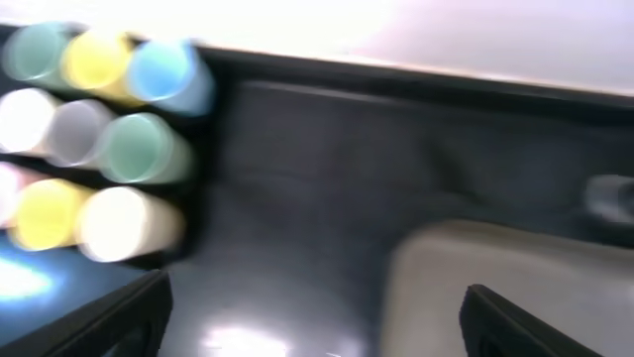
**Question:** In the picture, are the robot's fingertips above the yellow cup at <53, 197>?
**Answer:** no

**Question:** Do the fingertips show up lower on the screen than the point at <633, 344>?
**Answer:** no

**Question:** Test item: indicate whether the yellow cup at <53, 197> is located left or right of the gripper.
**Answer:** left

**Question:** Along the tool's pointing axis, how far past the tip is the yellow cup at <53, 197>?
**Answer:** about 225 millimetres

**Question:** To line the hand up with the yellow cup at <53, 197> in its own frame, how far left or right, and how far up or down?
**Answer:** 289 millimetres to the left, 105 millimetres down

